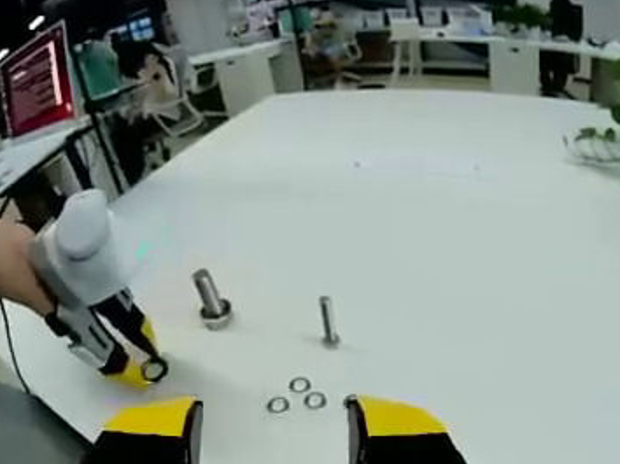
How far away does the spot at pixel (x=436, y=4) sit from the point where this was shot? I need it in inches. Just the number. 170.9
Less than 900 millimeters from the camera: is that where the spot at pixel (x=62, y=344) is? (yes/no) Yes
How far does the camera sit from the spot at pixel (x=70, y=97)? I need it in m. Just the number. 0.630
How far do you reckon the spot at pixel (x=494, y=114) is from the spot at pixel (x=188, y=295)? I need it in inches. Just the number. 33.1
